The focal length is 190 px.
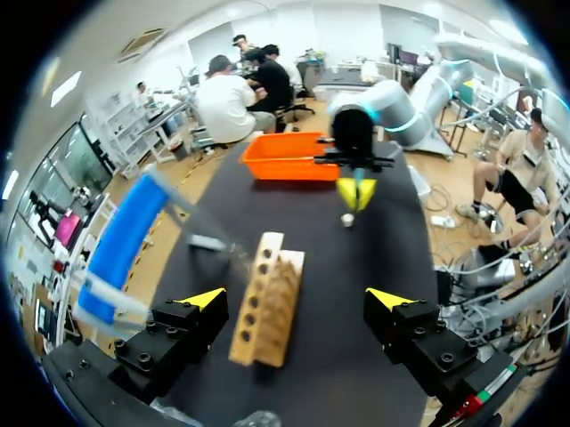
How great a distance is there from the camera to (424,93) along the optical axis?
30.5 cm

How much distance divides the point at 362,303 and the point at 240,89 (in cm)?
148.1

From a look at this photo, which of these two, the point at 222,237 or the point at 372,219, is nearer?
the point at 222,237

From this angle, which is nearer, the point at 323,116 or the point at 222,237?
the point at 222,237

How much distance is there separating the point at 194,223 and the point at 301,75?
2.608m

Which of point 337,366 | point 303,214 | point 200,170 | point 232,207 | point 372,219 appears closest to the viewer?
point 337,366

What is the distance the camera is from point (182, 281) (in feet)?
1.350

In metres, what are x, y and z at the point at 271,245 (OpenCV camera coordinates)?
(-0.042, 0.042, 0.338)

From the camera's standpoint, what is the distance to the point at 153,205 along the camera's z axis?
0.260m

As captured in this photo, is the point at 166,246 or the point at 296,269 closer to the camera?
the point at 296,269

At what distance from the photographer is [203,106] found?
1129 millimetres

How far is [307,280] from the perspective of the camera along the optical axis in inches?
14.78

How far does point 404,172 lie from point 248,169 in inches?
20.72

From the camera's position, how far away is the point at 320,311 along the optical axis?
1.094 feet

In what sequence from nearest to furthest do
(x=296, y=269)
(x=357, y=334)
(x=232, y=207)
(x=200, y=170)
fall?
(x=357, y=334) < (x=296, y=269) < (x=232, y=207) < (x=200, y=170)

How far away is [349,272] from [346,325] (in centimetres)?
11.0

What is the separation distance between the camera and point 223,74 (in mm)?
1057

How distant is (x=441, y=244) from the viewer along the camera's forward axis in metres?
1.087

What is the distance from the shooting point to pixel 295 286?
0.359 meters

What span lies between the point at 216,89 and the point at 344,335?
5.084 feet

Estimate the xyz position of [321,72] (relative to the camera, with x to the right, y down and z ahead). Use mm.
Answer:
(536, -3020, 2881)

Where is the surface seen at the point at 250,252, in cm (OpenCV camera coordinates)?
(-10.3, 7.0, 43.7)

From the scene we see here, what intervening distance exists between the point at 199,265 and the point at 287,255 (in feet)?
0.761
